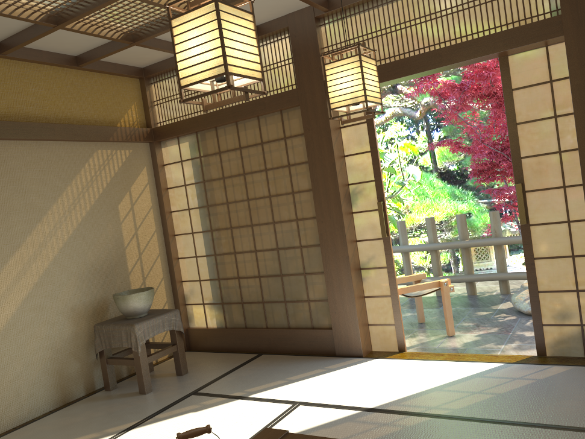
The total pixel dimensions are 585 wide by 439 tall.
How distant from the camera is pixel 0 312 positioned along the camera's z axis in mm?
4093

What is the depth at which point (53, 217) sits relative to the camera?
4.56 metres

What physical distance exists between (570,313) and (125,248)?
3.89m

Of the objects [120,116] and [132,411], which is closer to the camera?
[132,411]

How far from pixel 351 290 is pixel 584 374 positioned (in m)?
1.80

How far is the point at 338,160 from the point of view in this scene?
15.0 ft

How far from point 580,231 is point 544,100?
3.16ft

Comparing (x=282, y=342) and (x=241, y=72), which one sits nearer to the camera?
(x=241, y=72)

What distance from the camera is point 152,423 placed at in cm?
375

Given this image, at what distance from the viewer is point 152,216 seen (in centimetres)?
553

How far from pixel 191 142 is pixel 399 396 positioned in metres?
3.20

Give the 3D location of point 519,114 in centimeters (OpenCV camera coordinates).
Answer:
(165, -77, 392)

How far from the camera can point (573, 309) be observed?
12.7ft

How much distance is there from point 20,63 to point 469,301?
5.35 m

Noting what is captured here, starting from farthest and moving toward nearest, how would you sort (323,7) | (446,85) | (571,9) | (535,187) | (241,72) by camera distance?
1. (446,85)
2. (323,7)
3. (535,187)
4. (571,9)
5. (241,72)

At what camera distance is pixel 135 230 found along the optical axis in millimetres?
5317

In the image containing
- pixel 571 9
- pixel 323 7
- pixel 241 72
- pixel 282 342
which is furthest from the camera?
pixel 282 342

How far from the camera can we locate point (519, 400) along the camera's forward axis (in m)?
3.28

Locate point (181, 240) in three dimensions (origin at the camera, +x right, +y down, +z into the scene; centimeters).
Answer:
(-117, 22, 563)

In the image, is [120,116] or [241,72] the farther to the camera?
[120,116]

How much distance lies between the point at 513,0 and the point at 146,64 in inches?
136

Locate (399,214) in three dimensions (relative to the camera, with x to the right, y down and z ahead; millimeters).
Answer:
(2079, -99, 10387)

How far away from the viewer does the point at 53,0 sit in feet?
11.9
